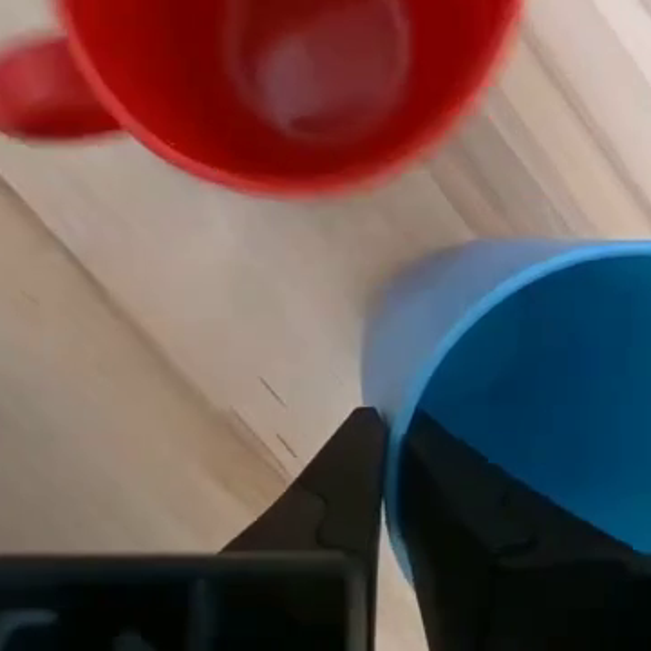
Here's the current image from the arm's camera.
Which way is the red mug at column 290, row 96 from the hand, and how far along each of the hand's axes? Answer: 28 mm to the left; 60 mm up; 114 mm forward
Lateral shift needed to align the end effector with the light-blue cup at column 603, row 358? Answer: 58 mm to the right
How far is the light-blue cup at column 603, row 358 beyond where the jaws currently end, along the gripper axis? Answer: 44 mm
